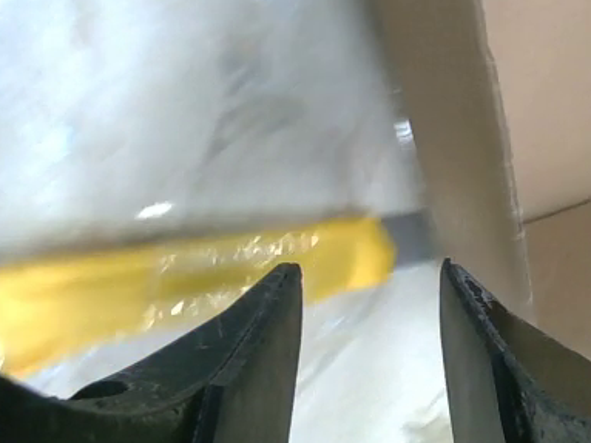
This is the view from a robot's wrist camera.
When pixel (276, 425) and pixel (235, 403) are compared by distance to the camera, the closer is pixel (235, 403).
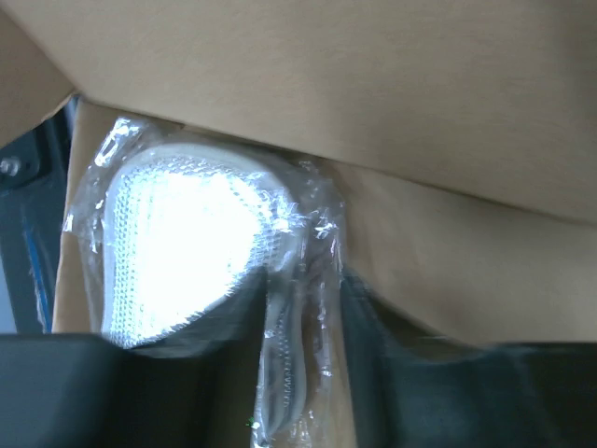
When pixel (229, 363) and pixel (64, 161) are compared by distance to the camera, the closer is pixel (229, 363).
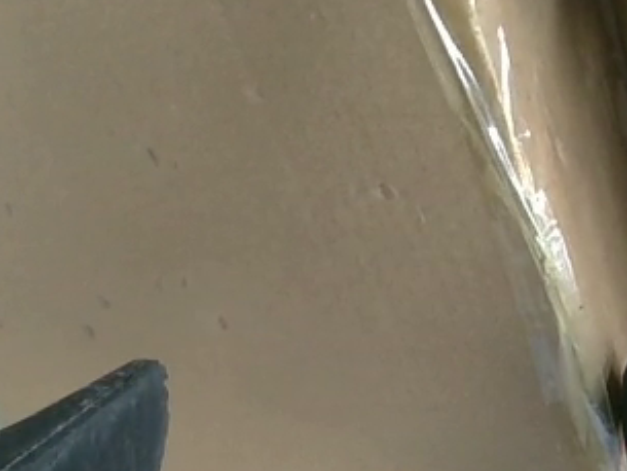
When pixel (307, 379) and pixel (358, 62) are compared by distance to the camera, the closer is pixel (358, 62).
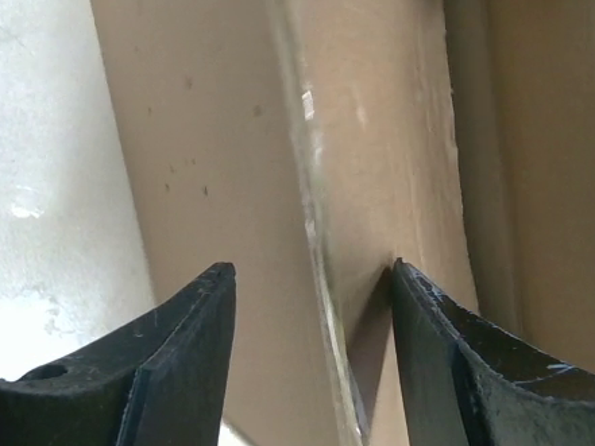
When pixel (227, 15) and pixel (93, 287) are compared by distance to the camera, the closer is pixel (227, 15).
